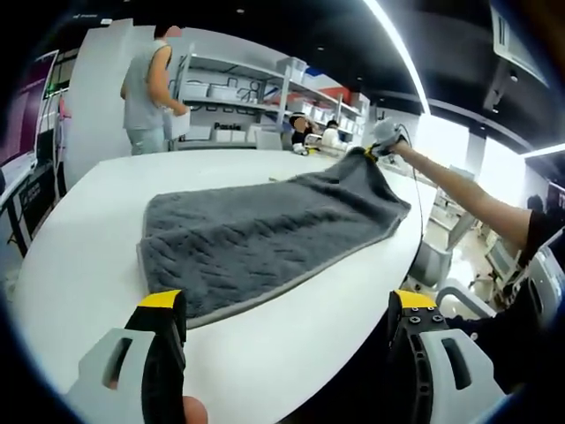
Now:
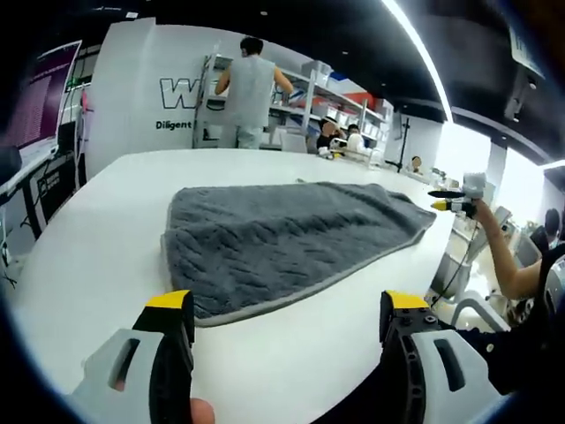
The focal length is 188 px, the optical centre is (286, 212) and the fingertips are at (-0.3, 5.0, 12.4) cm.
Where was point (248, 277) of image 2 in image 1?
[219, 281]
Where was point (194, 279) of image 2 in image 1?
[170, 285]
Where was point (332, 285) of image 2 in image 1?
[301, 284]
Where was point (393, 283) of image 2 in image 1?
[366, 278]
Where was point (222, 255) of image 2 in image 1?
[194, 260]
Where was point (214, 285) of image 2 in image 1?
[188, 290]
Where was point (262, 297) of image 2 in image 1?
[233, 298]
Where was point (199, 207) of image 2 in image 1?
[173, 213]
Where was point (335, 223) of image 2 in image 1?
[305, 221]
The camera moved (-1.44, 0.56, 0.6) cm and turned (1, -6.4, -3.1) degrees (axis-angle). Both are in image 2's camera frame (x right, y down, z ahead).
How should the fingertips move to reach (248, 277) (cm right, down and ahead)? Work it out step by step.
In image 1: (219, 281)
Lens distortion: too large to triangulate
Estimated depth: about 16.9 cm
Right of the camera: about -3.6 cm
Down from the camera: about 6.2 cm
Offset = (right, down, depth) - fingertips = (-3.6, 6.2, 16.9) - (-0.3, 5.0, 12.4) = (-3.3, 1.2, 4.5) cm
Is that point where the fingertips would close? no
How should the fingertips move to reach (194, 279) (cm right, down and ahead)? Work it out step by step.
In image 1: (170, 285)
Lens distortion: too large to triangulate
Estimated depth: about 14.9 cm
Right of the camera: about -8.4 cm
Down from the camera: about 6.1 cm
Offset = (right, down, depth) - fingertips = (-8.4, 6.1, 14.9) - (-0.3, 5.0, 12.4) = (-8.1, 1.1, 2.5) cm
Is that point where the fingertips would close? no
